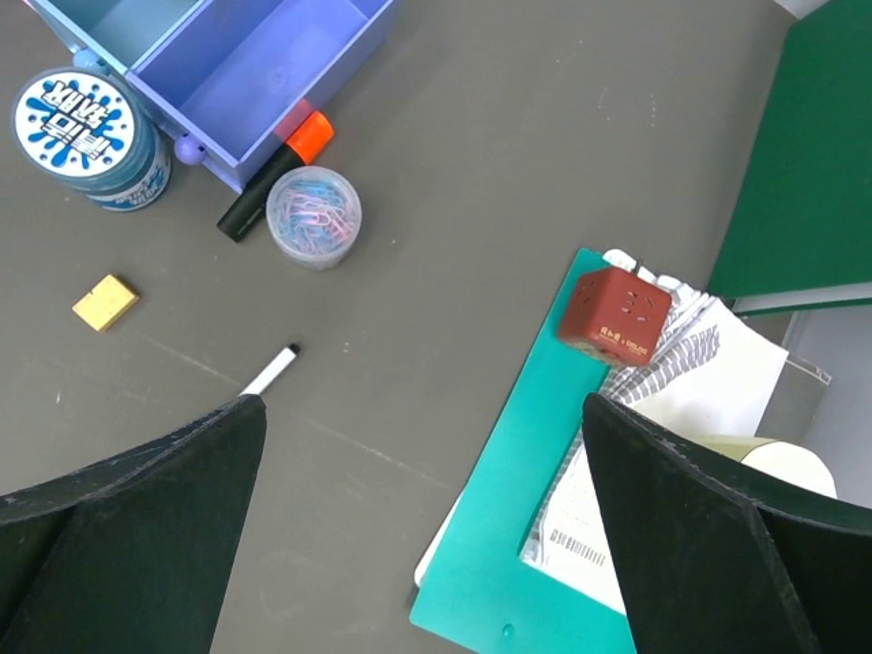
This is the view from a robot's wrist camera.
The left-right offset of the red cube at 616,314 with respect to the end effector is 13.1 cm to the right.
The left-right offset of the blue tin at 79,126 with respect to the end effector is 19.3 cm to the left.
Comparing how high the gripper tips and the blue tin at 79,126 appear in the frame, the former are lower.
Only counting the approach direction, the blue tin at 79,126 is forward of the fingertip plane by 19.6 cm.
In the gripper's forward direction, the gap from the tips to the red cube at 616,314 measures 16.9 cm.
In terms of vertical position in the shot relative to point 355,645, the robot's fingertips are further up.
